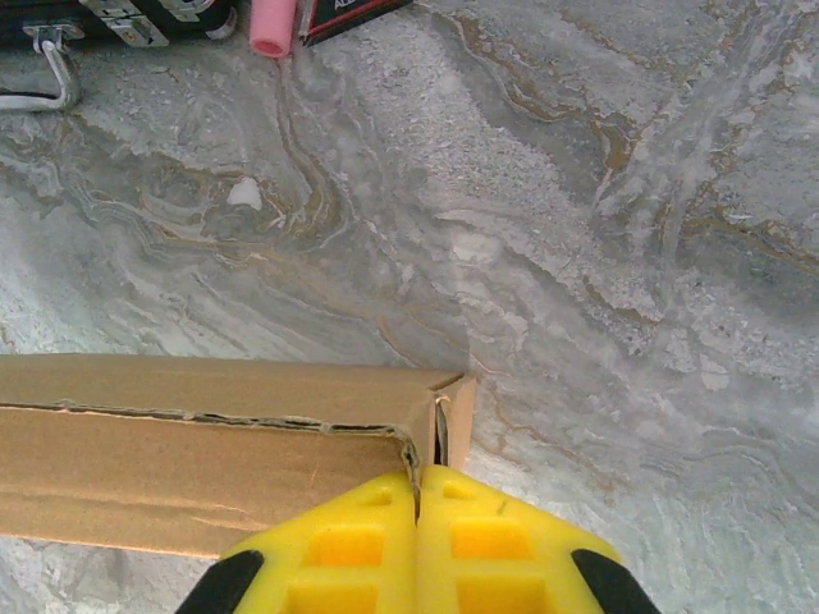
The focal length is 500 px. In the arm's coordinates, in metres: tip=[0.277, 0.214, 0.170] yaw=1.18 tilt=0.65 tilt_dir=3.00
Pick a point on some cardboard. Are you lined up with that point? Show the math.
Cardboard: pixel (143, 453)
Going straight down, the gripper lands at: (474, 438)
Gap right in the picture ≈ -0.058 m
Gap up in the picture ≈ 0.007 m (as if seen from straight overhead; perspective puts the point's pixel below the landing spot)
Picture right, in the arm's axes = (cos(yaw), sin(yaw)) = (cos(1.18), sin(1.18)) = (0.381, 0.925)
Picture up, in the arm's axes = (-sin(yaw), cos(yaw)) = (-0.925, 0.381)
Move = gap right × picture right + gap up × picture up = -0.058 × (0.381, 0.925) + 0.007 × (-0.925, 0.381) = (-0.029, -0.051) m
Target = tip + move = (0.277, 0.214) + (-0.029, -0.051) = (0.248, 0.163) m
Length of the move = √((-0.029)² + (-0.051)²) = 0.059 m
Lined up (within 0.02 m)? 0.059 ≥ 0.02, so no
